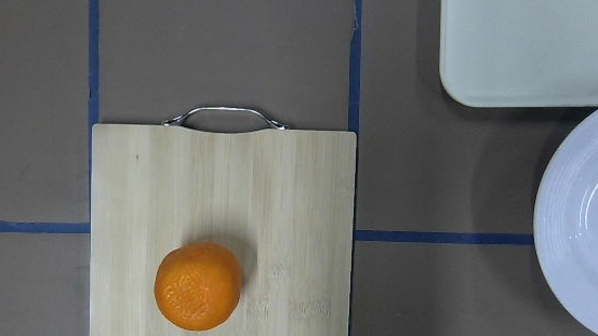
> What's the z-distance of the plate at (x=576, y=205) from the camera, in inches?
16.8 in
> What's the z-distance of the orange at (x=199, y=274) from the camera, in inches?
15.6 in
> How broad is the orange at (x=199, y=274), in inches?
2.7 in
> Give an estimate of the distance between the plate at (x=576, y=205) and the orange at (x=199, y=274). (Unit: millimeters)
324 mm
